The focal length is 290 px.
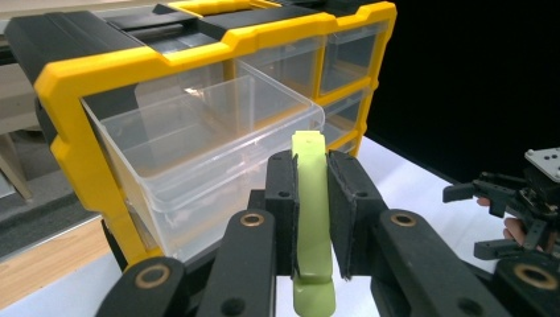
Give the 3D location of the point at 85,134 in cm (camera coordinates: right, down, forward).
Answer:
(-12.8, -1.6, 18.6)

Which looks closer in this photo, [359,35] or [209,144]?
[209,144]

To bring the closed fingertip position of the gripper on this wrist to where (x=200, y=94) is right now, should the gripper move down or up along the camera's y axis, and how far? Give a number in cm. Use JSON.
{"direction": "up", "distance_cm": 5.4}

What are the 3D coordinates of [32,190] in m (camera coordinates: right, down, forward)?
(-1.196, 0.155, 1.371)

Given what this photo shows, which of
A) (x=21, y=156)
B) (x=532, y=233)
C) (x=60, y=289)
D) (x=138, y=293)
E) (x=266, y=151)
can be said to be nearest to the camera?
(x=138, y=293)

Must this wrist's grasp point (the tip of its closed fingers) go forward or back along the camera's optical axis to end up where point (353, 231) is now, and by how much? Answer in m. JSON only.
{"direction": "back", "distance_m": 0.036}

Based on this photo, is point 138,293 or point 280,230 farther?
point 280,230

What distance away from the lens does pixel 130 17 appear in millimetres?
261

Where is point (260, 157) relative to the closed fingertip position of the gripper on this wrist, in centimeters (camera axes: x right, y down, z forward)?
(-2.1, -0.8, 6.0)

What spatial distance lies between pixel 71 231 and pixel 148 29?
40.1cm

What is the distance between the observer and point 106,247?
45.1 centimetres

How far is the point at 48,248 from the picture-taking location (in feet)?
1.468

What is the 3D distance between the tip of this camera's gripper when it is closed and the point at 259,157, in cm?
6.4

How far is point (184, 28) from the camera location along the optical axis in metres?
0.266

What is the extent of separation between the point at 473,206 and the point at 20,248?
1520 mm

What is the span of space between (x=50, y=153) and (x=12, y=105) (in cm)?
55.5

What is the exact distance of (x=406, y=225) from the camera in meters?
0.069

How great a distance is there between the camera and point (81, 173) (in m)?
0.196

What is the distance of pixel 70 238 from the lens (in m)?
0.464

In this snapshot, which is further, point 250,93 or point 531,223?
point 531,223

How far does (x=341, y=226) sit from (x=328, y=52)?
0.975 feet

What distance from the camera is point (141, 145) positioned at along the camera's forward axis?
0.644 feet

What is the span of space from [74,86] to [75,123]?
2.4cm

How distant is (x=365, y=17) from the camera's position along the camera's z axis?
0.344 metres

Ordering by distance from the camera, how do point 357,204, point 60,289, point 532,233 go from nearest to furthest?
point 357,204, point 532,233, point 60,289

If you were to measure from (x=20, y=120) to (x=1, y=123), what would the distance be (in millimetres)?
54

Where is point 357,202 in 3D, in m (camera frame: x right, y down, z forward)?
(0.020, 0.012, 0.076)
